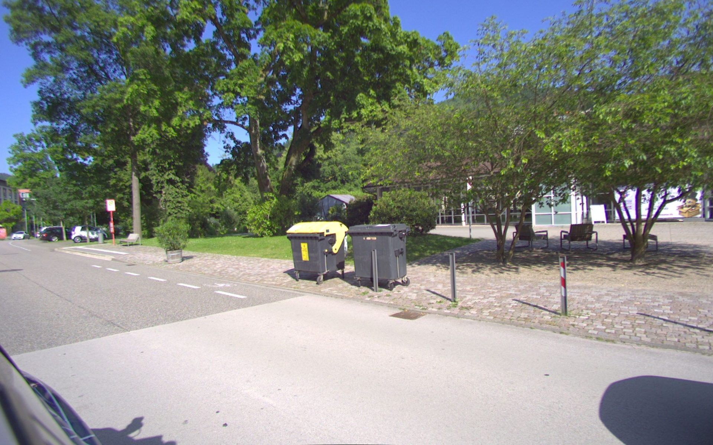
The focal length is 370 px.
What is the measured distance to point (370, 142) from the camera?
8.63 metres

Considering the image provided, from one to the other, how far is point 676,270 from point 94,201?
36940 mm

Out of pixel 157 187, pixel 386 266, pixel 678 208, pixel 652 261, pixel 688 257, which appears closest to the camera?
pixel 386 266

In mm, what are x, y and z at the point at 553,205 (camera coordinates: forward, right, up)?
(9590, 5247, 407)

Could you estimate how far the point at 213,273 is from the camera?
11.6 metres

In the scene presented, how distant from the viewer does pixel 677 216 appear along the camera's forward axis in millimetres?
18169

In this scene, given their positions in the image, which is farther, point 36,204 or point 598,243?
point 36,204

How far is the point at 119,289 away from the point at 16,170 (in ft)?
235

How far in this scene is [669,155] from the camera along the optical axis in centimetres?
758

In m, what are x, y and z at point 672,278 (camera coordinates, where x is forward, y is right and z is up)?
(7.05, 6.12, -1.07)

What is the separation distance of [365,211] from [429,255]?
19.6 meters

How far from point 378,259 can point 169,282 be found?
6099 mm

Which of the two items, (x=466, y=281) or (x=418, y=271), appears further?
(x=418, y=271)

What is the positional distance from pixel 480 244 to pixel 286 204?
10.8m

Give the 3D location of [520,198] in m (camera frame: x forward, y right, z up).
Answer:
(8.85, 4.05, 0.53)

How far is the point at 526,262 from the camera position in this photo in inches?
381

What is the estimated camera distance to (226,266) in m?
13.2

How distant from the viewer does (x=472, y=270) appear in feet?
30.2

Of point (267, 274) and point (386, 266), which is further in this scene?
point (267, 274)

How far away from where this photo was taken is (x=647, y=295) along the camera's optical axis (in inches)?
239

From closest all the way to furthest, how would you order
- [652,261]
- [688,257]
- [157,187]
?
[652,261]
[688,257]
[157,187]

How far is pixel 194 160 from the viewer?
33360mm

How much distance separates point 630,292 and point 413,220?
8854mm
